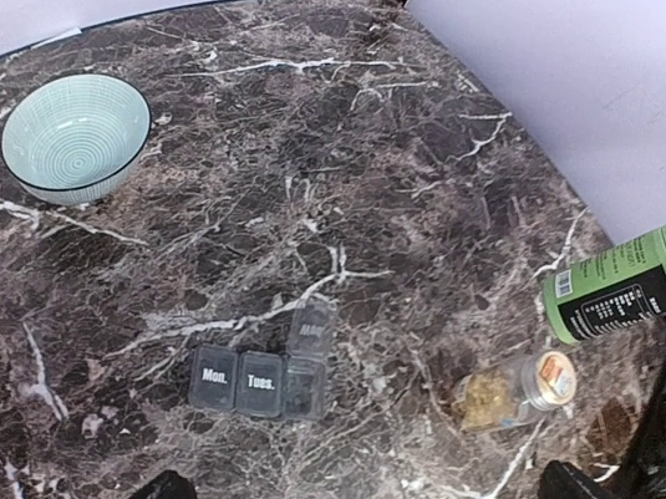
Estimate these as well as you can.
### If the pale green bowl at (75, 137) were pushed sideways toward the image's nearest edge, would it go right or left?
Left.

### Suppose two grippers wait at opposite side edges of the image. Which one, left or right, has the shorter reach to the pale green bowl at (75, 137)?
Left.

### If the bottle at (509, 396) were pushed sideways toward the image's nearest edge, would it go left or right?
Right.

